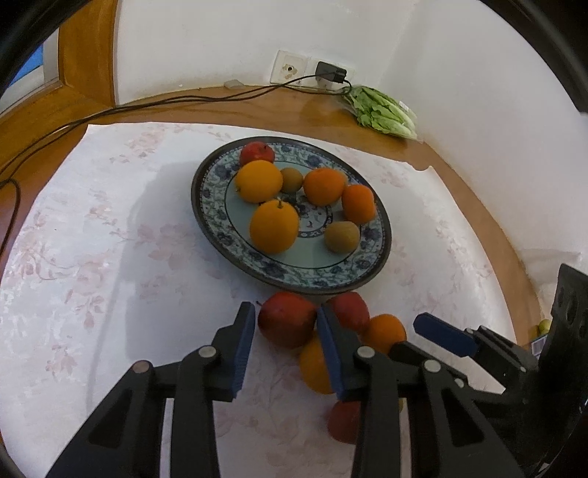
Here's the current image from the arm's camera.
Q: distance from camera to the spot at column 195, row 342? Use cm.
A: 11.7 cm
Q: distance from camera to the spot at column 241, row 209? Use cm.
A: 17.3 cm
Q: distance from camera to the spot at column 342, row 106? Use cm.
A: 43.1 cm
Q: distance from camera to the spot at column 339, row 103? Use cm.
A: 42.9 cm
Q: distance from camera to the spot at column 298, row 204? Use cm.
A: 19.4 cm
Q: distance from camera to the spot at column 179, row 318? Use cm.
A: 12.1 cm
